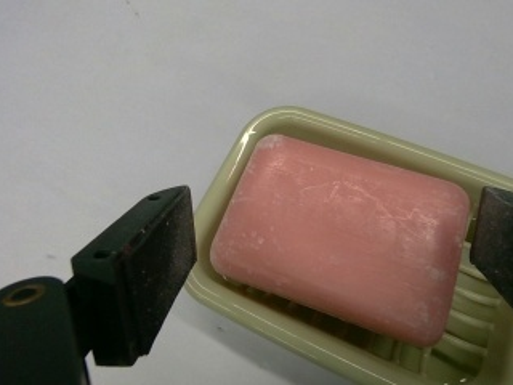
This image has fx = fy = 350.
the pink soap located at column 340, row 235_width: 5.1 centimeters
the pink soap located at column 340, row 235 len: 7.4 centimeters
